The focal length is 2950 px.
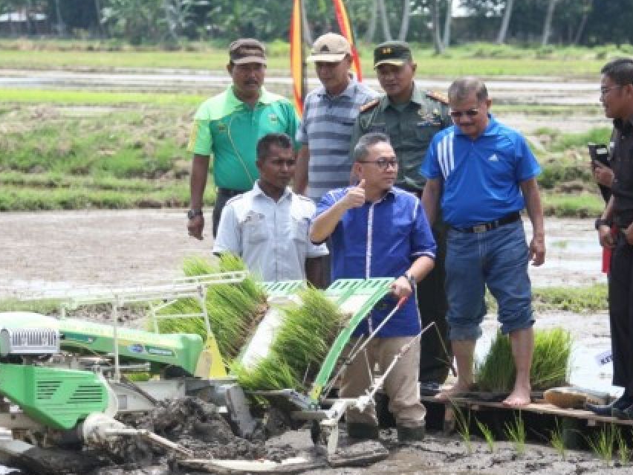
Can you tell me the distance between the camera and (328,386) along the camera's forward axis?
14.9 meters

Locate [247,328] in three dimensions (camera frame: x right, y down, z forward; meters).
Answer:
(-0.36, 0.48, 15.54)

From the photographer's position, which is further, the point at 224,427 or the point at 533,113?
the point at 533,113

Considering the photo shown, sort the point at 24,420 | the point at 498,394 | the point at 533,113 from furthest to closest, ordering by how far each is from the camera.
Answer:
the point at 533,113, the point at 498,394, the point at 24,420

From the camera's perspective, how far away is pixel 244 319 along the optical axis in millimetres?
15522

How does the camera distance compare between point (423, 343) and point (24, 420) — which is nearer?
point (24, 420)

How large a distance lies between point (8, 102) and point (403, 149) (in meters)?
37.4

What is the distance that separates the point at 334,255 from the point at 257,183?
725 mm

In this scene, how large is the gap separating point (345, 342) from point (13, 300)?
29.2 feet

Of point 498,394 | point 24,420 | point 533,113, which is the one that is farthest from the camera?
point 533,113

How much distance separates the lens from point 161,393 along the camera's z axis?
14.4 meters

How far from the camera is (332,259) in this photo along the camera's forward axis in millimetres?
15662

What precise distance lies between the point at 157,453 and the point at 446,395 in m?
2.43

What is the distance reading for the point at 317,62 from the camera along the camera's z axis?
16789 millimetres

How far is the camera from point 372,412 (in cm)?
1513

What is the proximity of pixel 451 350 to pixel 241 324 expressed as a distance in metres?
1.90

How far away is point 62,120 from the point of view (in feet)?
158

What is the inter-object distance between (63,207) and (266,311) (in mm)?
21764

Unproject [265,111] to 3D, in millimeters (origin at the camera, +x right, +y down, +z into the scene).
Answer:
(-313, -772, 18109)

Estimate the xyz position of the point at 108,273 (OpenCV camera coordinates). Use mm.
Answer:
(-1859, 325, 26270)

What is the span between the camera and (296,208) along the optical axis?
15.9 metres

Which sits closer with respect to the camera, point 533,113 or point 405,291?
point 405,291

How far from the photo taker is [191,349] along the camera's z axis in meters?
14.5
